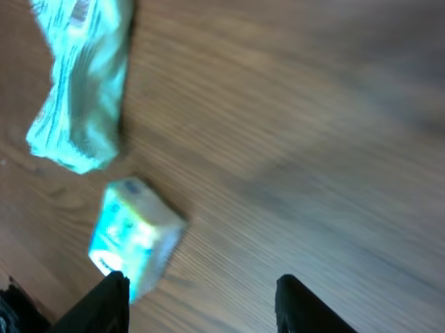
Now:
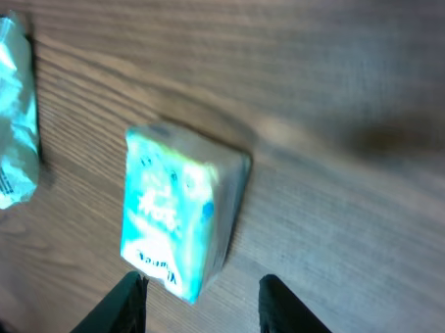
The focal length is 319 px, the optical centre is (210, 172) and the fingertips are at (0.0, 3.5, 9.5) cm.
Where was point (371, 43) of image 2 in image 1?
out of view
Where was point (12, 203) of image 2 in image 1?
[90, 169]
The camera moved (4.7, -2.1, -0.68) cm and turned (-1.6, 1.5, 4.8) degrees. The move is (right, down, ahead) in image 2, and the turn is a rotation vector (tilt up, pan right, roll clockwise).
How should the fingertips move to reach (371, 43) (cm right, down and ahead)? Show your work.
Same point in image 1: out of view, so can't triangulate
Depth by eye ≈ 10.3 cm
Right of the camera = (x - centre x) · depth / focal length = (371 - 210) · 10.3 / 319 = 5.2 cm
Down from the camera = (y - centre y) · depth / focal length = (43 - 172) · 10.3 / 319 = -4.2 cm
From the fingertips = (right, down, depth) - fingertips = (5.2, -4.2, 10.3) - (0.0, 3.5, 9.5) = (5.2, -7.7, 0.8) cm
Would closing now pinch that exact spot? no
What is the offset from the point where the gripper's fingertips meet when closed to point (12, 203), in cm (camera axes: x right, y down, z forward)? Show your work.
Same point in image 1: (90, 169)
Lens distortion: small
With the camera's turn undone = (90, 169) rotated by (1.6, -1.5, -4.8) degrees = (80, 171)
Parallax in x = 80 - 12 = 68 px
Pixels from centre = 80 - 210 = -130 px
Depth = (focal length · move right - pixels from centre · move ahead) / parallax = (319 · 4.7 - (-130) · (-0.68)) / 68 = (1499.3 - 88.4) / 68 = 1410.9 / 68 = 20.7 cm
Right of the camera ≈ -13.0 cm
Down from the camera ≈ 2.0 cm
From the fingertips = (right, down, depth) - fingertips = (-13.0, 2.0, 20.7) - (0.0, 3.5, 9.5) = (-13.0, -1.5, 11.2) cm
Would closing now pinch that exact spot? no
